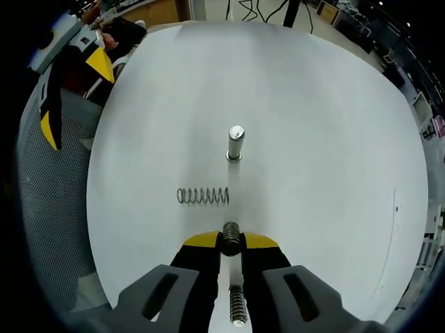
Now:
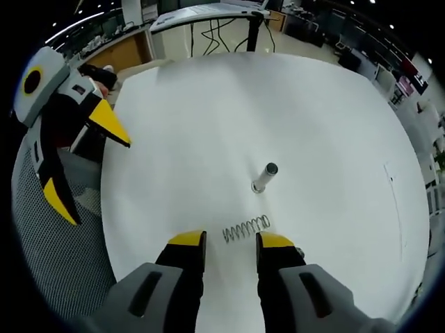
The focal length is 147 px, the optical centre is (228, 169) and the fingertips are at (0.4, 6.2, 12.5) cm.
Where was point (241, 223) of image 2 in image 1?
[200, 189]
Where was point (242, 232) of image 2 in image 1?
[199, 198]
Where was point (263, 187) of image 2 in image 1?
[235, 156]
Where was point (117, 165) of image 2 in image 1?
[116, 109]
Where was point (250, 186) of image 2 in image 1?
[226, 153]
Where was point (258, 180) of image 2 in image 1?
[229, 146]
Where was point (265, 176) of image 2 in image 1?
[232, 142]
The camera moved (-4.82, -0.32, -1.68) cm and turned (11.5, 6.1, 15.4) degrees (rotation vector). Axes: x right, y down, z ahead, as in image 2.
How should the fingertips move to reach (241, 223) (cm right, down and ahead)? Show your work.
In image 1: (200, 189)
Lens distortion: small
Without the rotation = (200, 189) rotated by (-11.5, -6.1, -15.4) degrees = (193, 231)
Shift in x = 193 - 241 = -48 px
Pixels from centre = 193 - 228 = -35 px
Depth = (focal length * move right - pixels from centre * move ahead) / shift = (147 * (-4.82) - (-35) * (-1.68)) / (-48) = (-708.54 - 58.8) / (-48) = -767.34 / (-48) = 16.0 cm
Right of the camera: about 1.5 cm
Down from the camera: about 6.2 cm
Offset = (right, down, depth) - fingertips = (1.5, 6.2, 16.0) - (0.4, 6.2, 12.5) = (1.1, 0.0, 3.5) cm
Would the fingertips close on that exact spot? no
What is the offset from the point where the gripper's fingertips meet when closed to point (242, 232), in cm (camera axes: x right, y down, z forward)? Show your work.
In image 1: (199, 198)
Lens distortion: small
Without the rotation = (199, 198) rotated by (-11.5, -6.1, -15.4) degrees = (194, 241)
Shift in x = 194 - 242 = -48 px
Pixels from centre = 194 - 228 = -34 px
Depth = (focal length * move right - pixels from centre * move ahead) / shift = (147 * (-4.82) - (-34) * (-1.68)) / (-48) = (-708.54 - 57.12) / (-48) = -765.66 / (-48) = 16.0 cm
Right of the camera: about 1.6 cm
Down from the camera: about 7.3 cm
Offset = (right, down, depth) - fingertips = (1.6, 7.3, 16.0) - (0.4, 6.2, 12.5) = (1.2, 1.1, 3.5) cm
Would the fingertips close on that exact spot? no
